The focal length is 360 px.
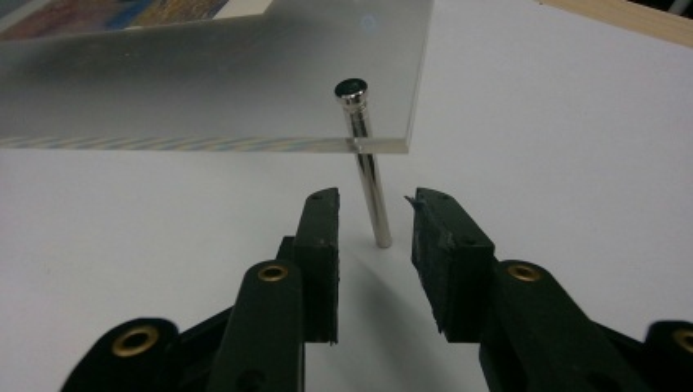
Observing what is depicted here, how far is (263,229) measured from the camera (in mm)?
140

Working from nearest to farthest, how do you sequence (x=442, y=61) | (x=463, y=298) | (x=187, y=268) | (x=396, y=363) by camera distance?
(x=463, y=298)
(x=396, y=363)
(x=187, y=268)
(x=442, y=61)

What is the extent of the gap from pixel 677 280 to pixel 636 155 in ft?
0.203

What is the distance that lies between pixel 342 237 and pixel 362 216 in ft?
0.041

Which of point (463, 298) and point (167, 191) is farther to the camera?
point (167, 191)

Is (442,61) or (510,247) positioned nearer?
(510,247)

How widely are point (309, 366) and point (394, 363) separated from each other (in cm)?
2.6

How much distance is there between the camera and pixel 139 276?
12.9 cm

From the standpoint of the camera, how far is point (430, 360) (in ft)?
0.356

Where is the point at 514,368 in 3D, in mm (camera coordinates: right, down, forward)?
(30, 31, 63)

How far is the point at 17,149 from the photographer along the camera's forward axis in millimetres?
172

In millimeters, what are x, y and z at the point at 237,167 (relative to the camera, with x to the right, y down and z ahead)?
(-49, -13, 161)

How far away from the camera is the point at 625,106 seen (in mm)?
179

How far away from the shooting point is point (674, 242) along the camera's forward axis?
131 millimetres

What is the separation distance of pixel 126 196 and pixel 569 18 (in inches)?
11.21

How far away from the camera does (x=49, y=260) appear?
13.3cm

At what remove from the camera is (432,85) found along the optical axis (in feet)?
0.638
